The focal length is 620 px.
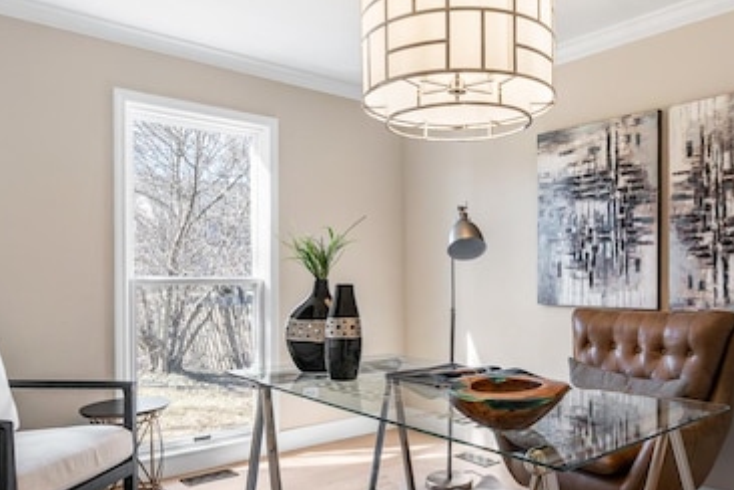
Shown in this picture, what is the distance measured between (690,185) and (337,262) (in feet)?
7.71

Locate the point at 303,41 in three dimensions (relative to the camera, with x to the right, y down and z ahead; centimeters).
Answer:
(-34, -113, 364)

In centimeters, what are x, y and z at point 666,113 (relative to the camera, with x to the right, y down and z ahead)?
(150, -65, 299)

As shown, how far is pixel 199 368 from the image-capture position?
3.82 metres

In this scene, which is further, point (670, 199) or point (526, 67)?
point (670, 199)

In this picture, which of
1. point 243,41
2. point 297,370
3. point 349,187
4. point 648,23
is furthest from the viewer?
point 349,187

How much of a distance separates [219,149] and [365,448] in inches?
83.0

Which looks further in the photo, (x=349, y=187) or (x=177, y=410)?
(x=349, y=187)

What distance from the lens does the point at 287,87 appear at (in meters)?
4.19

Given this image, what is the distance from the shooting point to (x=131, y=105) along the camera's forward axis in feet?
11.9

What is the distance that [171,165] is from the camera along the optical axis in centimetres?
383

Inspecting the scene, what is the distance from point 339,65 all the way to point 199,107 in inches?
34.9

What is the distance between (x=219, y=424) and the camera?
12.8 feet

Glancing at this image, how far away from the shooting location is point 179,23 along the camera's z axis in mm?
3456

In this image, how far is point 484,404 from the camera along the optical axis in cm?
148

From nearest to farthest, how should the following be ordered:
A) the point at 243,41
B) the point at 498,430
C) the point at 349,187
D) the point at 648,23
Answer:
the point at 498,430 < the point at 648,23 < the point at 243,41 < the point at 349,187

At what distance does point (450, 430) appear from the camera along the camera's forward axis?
5.02ft

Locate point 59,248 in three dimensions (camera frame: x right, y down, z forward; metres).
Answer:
(-1.54, 0.03, 3.36)

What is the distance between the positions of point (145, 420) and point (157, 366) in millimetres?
472

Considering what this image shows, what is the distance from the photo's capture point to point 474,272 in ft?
13.2

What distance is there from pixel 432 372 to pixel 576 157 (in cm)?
169

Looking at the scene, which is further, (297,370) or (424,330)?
(424,330)

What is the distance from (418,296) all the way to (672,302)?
2.01 metres
